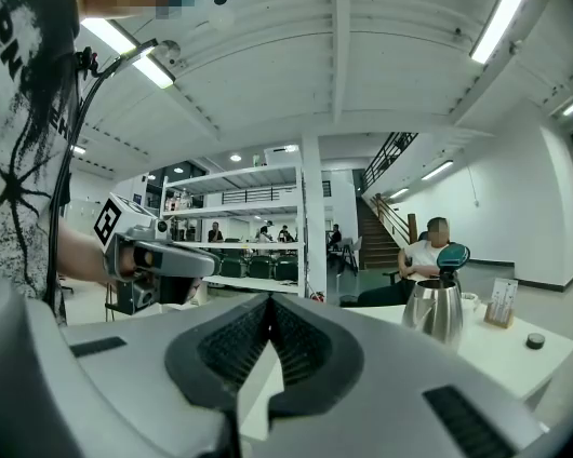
**Question:** How far is the spot at (238, 106) from me, looking through this camera? A rough figure will do. Tell me briefly.
**Answer:** That's 1.9 m.

**Question:** What's farther from the viewpoint: the spot at (307, 265) or the spot at (147, 251)? Tell me briefly.
**Answer:** The spot at (307, 265) is farther.

**Question:** Guess how far the spot at (282, 271) is from the lens. A rough figure will do. Tell me briefly.
**Answer:** That's 1.8 m.

**Question:** Measure the spot at (212, 211) to the spot at (307, 265), straight line. A rough figure will do. Tell me briefly.
**Answer:** Around 1.3 m, point to point.

